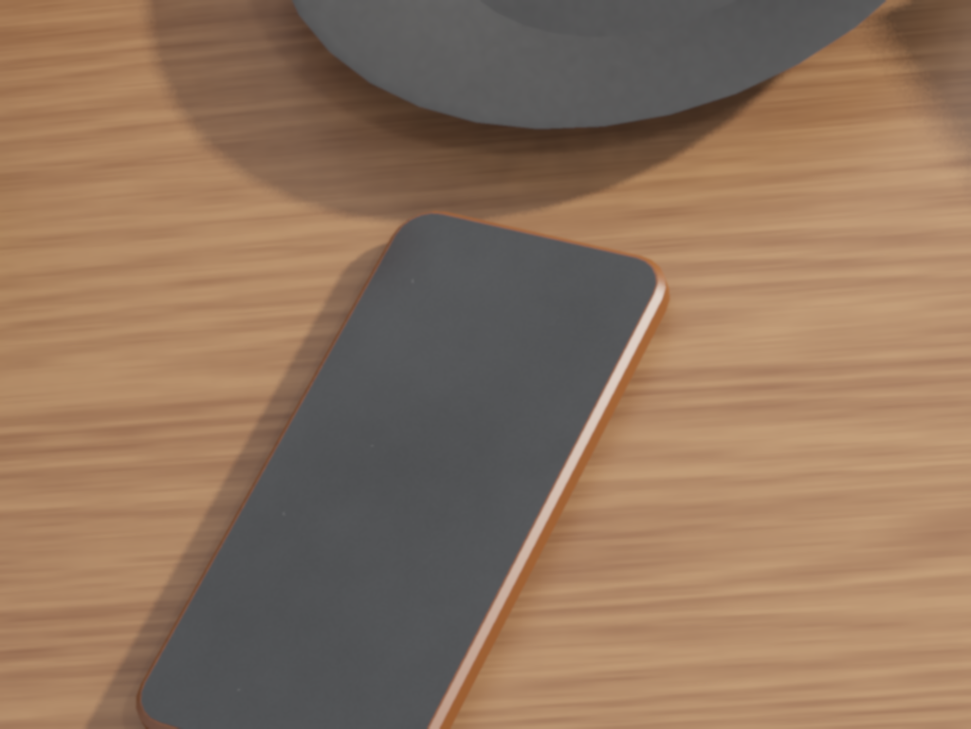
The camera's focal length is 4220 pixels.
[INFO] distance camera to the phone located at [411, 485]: 1.02 meters
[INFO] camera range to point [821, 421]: 1.01 meters
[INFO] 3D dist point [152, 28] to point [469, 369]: 0.17 meters
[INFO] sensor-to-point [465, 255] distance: 1.06 meters
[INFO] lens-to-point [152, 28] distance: 1.15 meters
